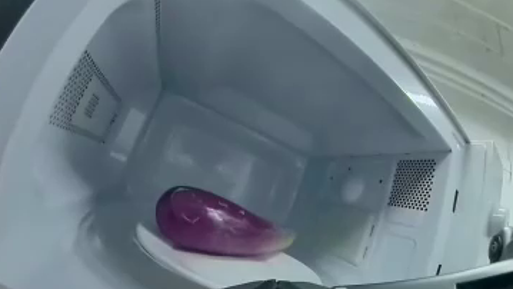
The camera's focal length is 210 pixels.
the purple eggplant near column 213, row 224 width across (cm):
4
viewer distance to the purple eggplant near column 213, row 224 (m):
0.14
